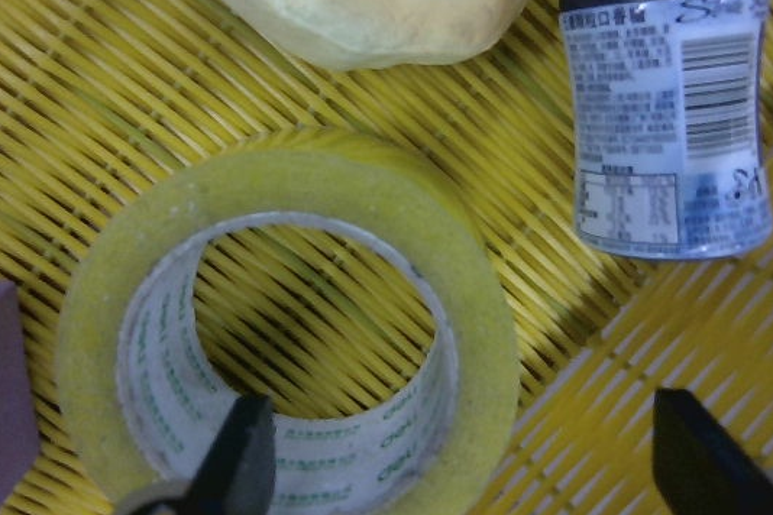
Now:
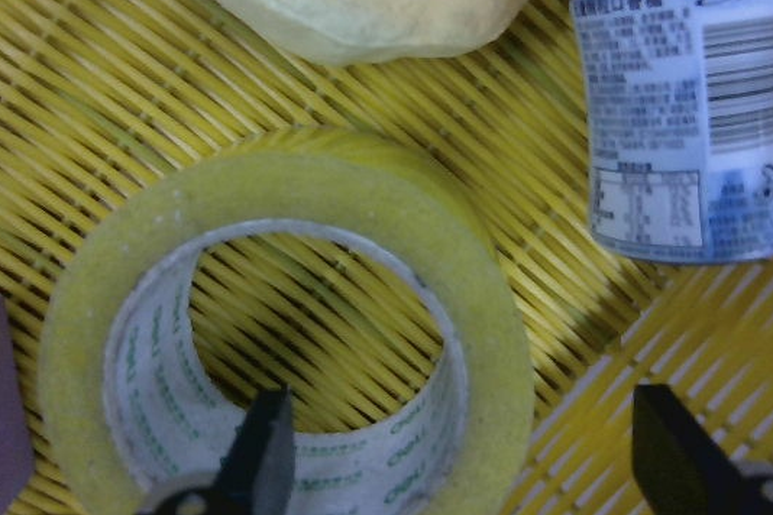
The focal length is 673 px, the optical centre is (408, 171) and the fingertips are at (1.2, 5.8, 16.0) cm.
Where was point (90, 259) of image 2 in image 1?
[108, 247]
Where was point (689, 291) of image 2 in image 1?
[666, 288]
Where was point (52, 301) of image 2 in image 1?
[71, 286]
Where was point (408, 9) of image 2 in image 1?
[409, 19]
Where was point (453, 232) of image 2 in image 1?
[448, 226]
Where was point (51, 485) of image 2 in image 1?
[55, 466]
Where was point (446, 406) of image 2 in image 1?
[437, 390]
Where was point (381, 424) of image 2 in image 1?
[374, 411]
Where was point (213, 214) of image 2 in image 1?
[225, 206]
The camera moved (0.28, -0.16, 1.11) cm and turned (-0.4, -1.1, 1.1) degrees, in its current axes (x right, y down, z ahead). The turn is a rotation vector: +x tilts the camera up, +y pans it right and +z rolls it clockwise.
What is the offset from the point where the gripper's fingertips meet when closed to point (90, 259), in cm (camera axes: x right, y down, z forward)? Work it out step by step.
In image 1: (108, 247)
Lens distortion: small
Corrected for the turn = (108, 247) rotated by (0.4, 1.1, -1.1) degrees = (125, 247)
Parallax in x = 125 - 90 = 35 px
Pixels from centre = 125 - 408 = -283 px
Depth = (focal length × move right - pixels from centre × move ahead) / parallax = (673 × 0.28 - (-283) × 1.11) / 35 = (188.44 - (-314.13)) / 35 = 502.57 / 35 = 14.4 cm
Right of the camera = (x - centre x) × depth / focal length = (90 - 408) × 14.4 / 673 = -6.8 cm
Down from the camera = (y - centre y) × depth / focal length = (259 - 171) × 14.4 / 673 = 1.9 cm
Offset = (right, down, depth) - fingertips = (-6.8, 1.9, 14.4) - (1.2, 5.8, 16.0) = (-8.0, -3.9, -1.6) cm
Would closing now pinch that exact spot? no
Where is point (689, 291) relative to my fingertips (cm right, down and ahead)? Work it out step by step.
In image 1: (666, 288)
Lens distortion: small
Corrected for the turn = (666, 288) rotated by (0.4, 1.1, -1.1) degrees = (683, 279)
Parallax in y = 279 - 291 = -12 px
Pixels from centre = 279 - 171 = 108 px
Depth = (focal length × move down - pixels from centre × move ahead) / parallax = (673 × (-0.16) - 108 × 1.11) / (-12) = (-107.68 - 119.88) / (-12) = -227.56 / (-12) = 19.0 cm
Right of the camera = (x - centre x) × depth / focal length = (689 - 408) × 19.0 / 673 = 7.9 cm
Down from the camera = (y - centre y) × depth / focal length = (291 - 171) × 19.0 / 673 = 3.4 cm
Offset = (right, down, depth) - fingertips = (7.9, 3.4, 19.0) - (1.2, 5.8, 16.0) = (6.7, -2.4, 3.0) cm
Would closing now pinch that exact spot? no
